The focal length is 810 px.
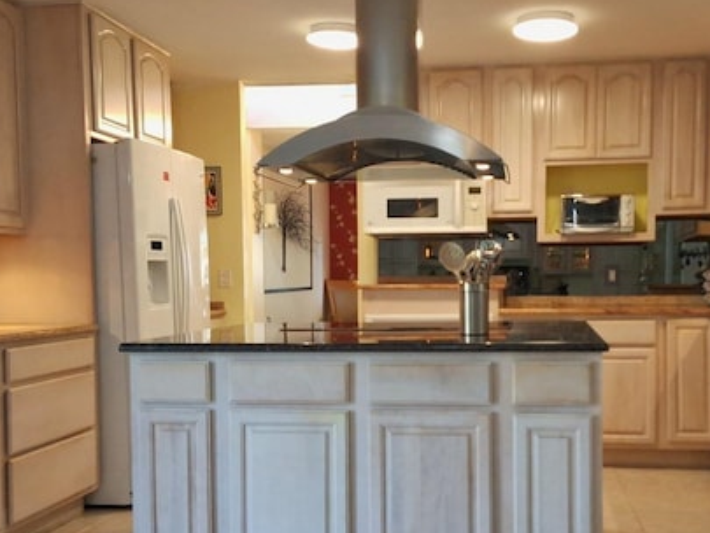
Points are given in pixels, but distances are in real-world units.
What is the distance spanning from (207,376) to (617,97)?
3.09m

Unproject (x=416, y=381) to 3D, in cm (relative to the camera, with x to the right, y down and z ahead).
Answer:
(18, 34, 239)

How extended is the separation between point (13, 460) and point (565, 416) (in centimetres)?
210

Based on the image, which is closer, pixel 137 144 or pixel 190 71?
pixel 137 144

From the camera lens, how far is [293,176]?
3203 mm

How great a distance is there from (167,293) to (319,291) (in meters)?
4.87

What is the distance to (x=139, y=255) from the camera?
3.76 meters

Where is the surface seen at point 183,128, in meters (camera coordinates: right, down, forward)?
(-1.06, -0.85, 5.21)

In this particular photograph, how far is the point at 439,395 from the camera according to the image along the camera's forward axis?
2376 mm

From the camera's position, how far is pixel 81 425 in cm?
359

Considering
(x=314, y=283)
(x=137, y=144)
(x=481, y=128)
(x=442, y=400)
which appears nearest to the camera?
(x=442, y=400)

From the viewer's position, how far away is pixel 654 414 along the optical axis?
166 inches

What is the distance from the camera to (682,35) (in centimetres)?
408

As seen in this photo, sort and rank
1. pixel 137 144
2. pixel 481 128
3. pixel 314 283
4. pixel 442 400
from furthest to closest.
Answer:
pixel 314 283
pixel 481 128
pixel 137 144
pixel 442 400

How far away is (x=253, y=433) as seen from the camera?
2.49 m

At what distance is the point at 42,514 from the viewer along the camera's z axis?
3.35m

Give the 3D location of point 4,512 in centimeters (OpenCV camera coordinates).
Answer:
(-130, 92, 307)

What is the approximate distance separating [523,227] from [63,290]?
2.62 metres

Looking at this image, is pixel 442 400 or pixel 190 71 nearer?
pixel 442 400

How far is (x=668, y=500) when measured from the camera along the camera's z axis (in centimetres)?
364

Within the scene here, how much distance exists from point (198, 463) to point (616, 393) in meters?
2.59

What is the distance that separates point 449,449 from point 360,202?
9.00 feet

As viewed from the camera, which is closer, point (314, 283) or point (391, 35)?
point (391, 35)
